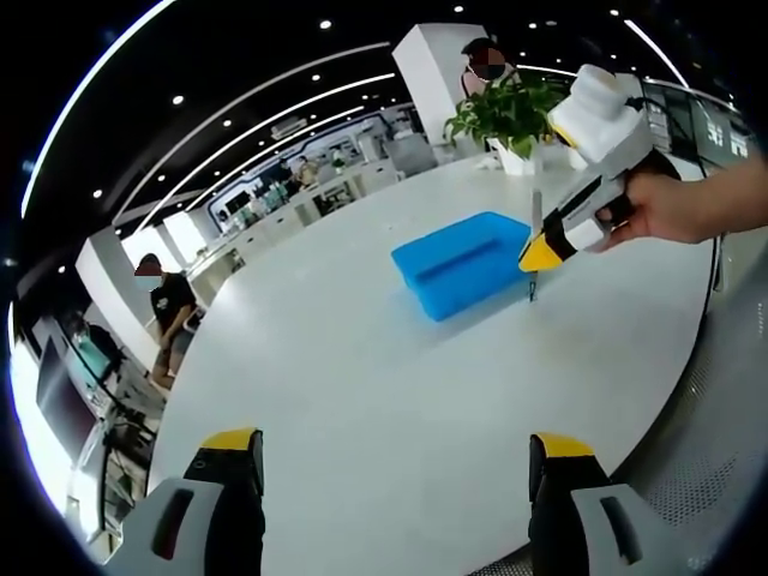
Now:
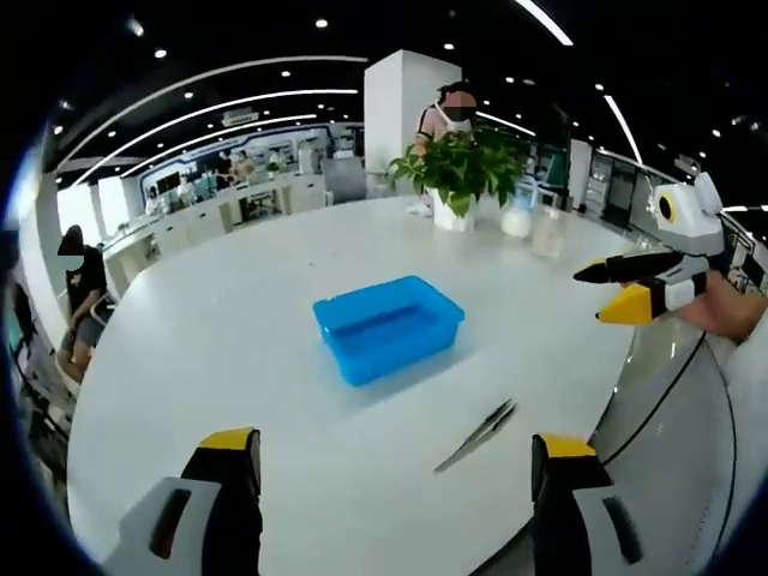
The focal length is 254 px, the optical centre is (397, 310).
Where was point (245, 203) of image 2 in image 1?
[320, 201]
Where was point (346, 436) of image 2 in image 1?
[429, 368]
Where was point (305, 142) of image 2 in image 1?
[362, 133]
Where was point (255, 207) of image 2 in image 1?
[331, 203]
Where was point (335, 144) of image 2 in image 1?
[393, 128]
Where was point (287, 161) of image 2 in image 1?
[351, 155]
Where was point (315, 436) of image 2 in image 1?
[398, 372]
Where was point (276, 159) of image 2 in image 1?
[340, 155]
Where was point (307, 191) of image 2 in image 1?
[378, 175]
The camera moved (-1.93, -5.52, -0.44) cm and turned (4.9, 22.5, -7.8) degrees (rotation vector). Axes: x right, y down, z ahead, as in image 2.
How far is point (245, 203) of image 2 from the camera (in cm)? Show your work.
In image 1: (320, 201)
Lens distortion: too large to triangulate
Depth by eye ≈ 355.5 cm
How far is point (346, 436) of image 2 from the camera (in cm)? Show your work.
In image 1: (429, 368)
Lens distortion: too large to triangulate
Depth by eye ≈ 23.7 cm
